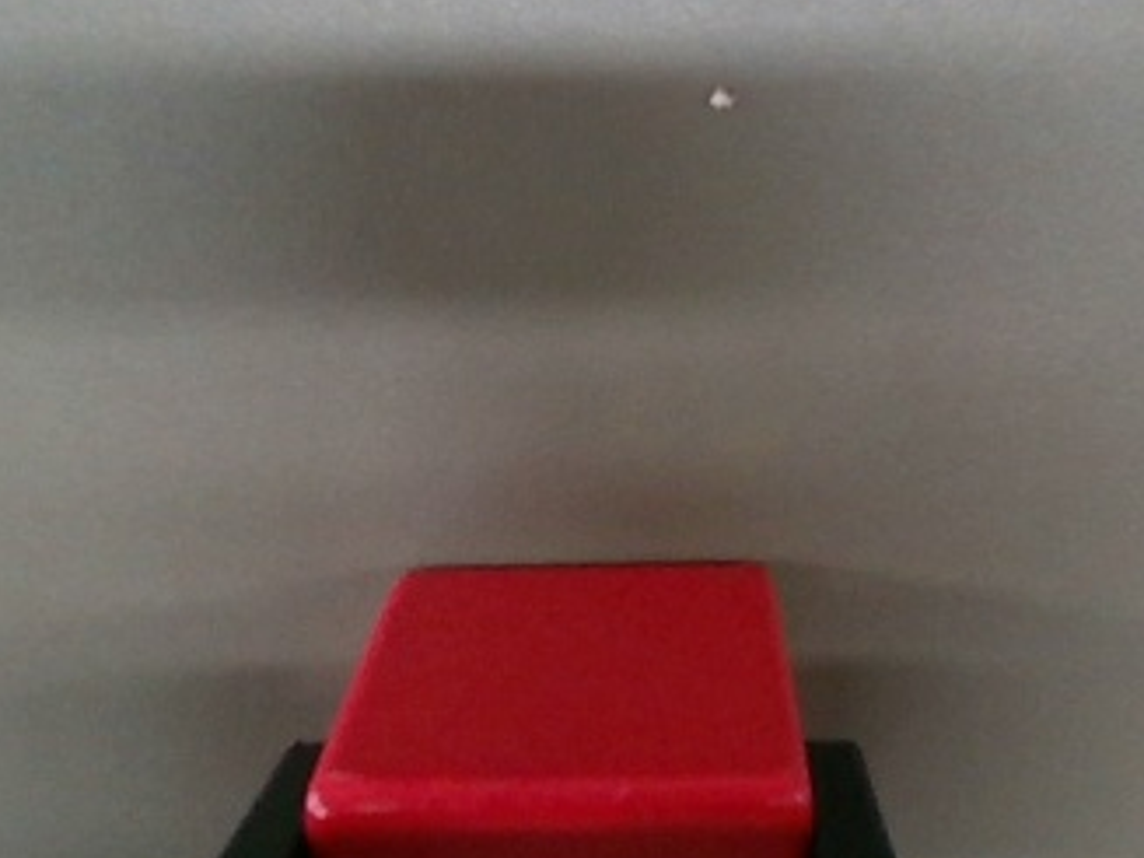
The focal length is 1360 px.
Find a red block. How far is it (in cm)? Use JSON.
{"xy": [561, 810], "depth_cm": 13.0}
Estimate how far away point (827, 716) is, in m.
0.183
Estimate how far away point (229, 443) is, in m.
0.170
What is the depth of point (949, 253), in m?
0.166
